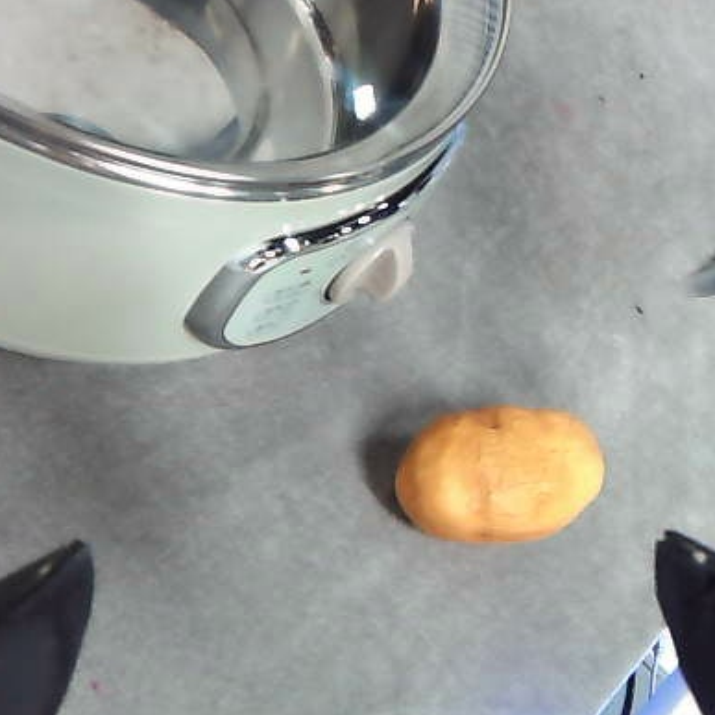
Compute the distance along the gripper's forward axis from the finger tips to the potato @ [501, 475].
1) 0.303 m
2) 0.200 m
2
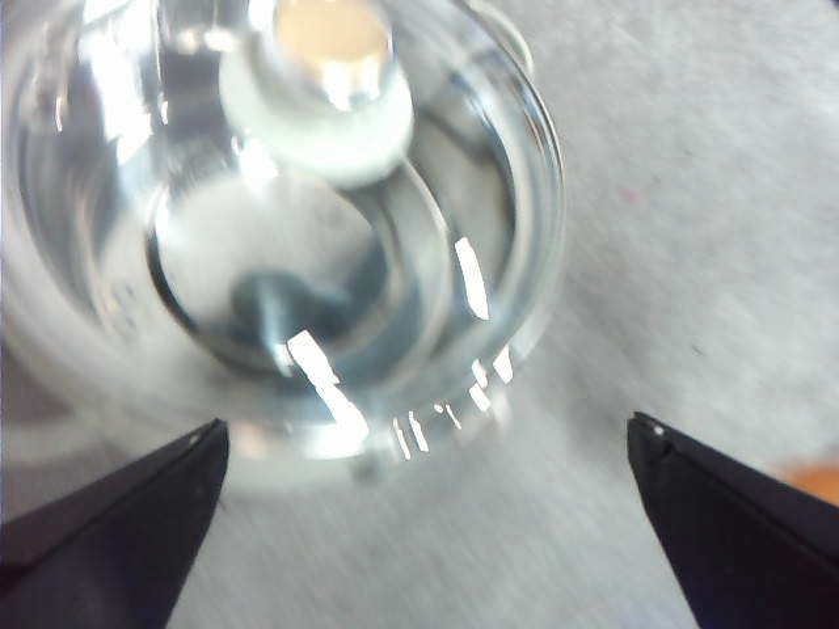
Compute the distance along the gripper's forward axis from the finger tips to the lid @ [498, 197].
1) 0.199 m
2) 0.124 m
1
